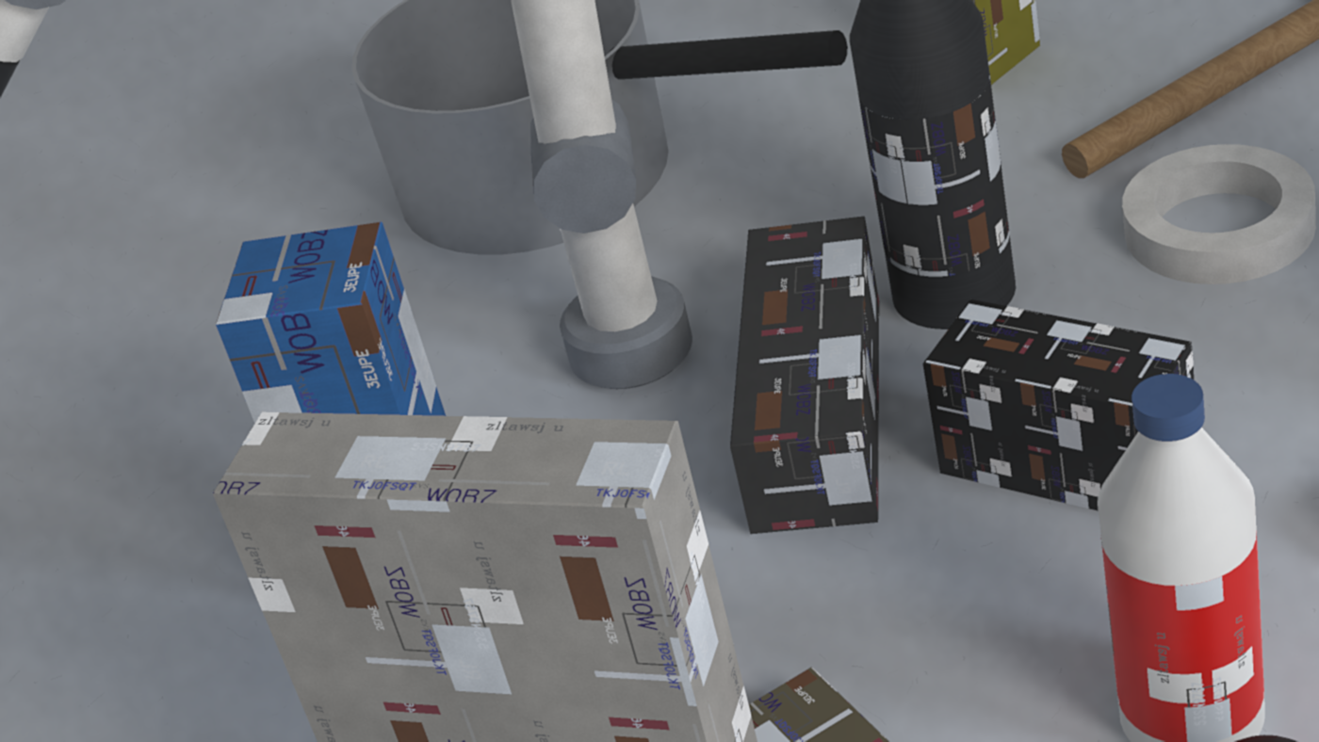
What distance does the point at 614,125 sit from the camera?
1.296 meters

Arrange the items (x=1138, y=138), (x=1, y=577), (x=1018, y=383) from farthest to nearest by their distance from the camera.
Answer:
1. (x=1138, y=138)
2. (x=1, y=577)
3. (x=1018, y=383)

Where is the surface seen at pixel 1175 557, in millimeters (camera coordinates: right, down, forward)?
(224, 81, 975)

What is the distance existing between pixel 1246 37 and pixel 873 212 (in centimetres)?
30.3

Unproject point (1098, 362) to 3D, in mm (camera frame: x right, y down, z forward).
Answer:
(230, -5, 1176)

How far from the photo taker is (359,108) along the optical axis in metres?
1.711

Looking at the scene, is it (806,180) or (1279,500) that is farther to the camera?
(806,180)

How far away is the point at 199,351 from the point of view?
1.494 meters

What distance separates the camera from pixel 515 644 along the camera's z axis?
3.030 ft

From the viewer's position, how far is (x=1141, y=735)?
3.483 feet

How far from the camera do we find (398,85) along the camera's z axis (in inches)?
62.73

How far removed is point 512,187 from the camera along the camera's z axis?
147.8cm

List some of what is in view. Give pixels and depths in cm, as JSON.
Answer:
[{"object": "bottle", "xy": [1181, 576], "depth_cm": 98.2}, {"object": "box", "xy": [1040, 398], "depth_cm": 117.4}]

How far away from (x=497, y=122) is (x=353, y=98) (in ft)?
1.025

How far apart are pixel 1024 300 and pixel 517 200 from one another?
0.345m

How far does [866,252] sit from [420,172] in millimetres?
330

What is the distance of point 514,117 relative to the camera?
144.5 cm
